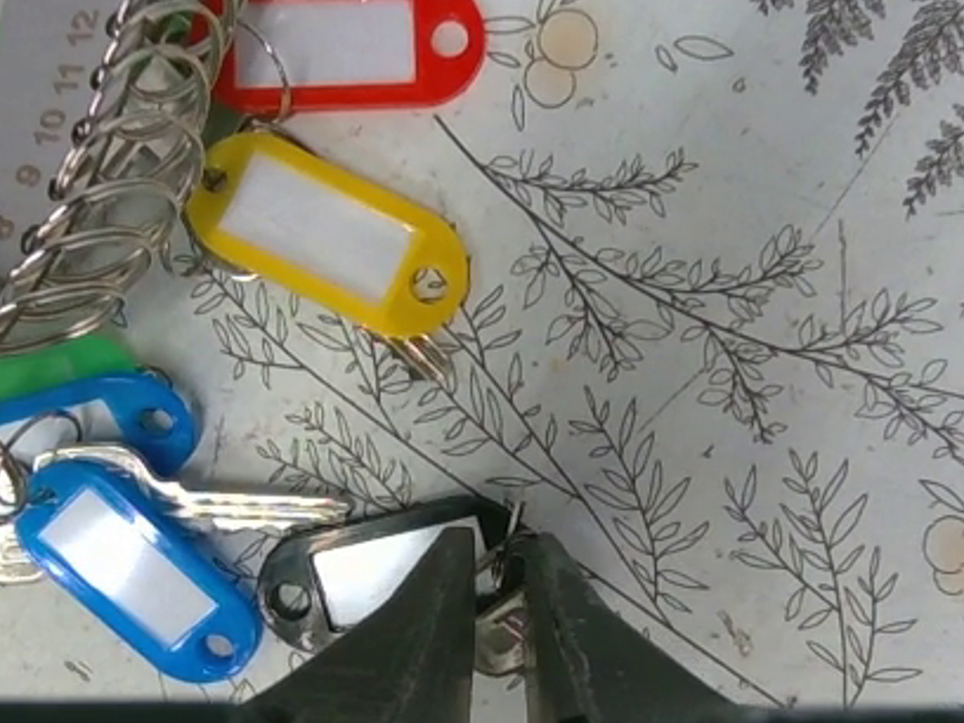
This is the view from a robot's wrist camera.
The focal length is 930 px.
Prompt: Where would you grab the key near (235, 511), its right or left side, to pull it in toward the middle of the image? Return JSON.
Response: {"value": "right"}

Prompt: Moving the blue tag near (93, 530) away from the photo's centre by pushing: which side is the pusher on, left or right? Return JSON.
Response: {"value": "right"}

